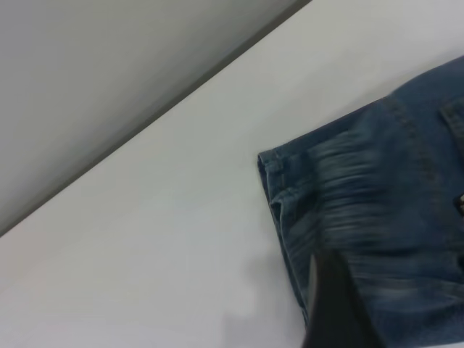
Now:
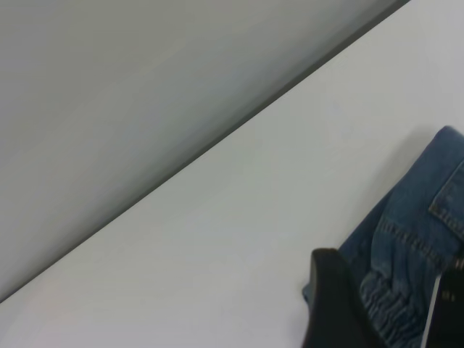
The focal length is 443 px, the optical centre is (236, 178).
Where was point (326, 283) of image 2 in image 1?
on the gripper
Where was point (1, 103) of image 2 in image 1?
out of view
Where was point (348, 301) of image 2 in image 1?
on the gripper
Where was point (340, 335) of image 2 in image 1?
on the gripper
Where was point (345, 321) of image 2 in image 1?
on the gripper
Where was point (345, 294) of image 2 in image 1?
on the gripper
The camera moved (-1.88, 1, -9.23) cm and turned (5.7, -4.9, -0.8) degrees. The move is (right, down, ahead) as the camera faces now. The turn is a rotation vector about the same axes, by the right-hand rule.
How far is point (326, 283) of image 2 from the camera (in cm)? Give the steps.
Same point in image 1: it moves with the camera, so can't triangulate
Depth ≈ 10.4 cm
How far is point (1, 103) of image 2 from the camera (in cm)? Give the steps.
Same point in image 1: out of view, so can't triangulate
Depth ≈ 32.6 cm
